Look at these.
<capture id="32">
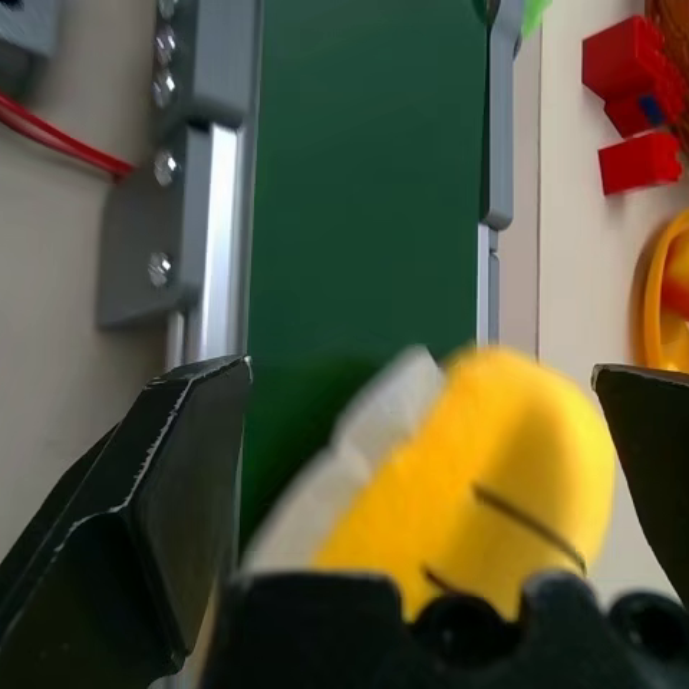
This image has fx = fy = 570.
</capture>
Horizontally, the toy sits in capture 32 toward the right.
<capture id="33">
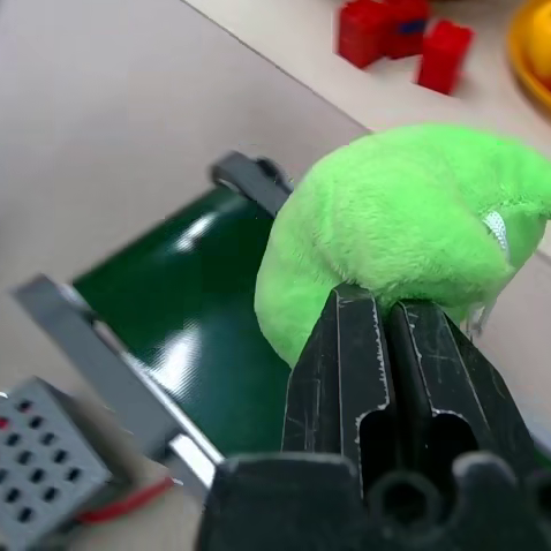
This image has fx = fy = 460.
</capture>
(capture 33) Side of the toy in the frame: right.
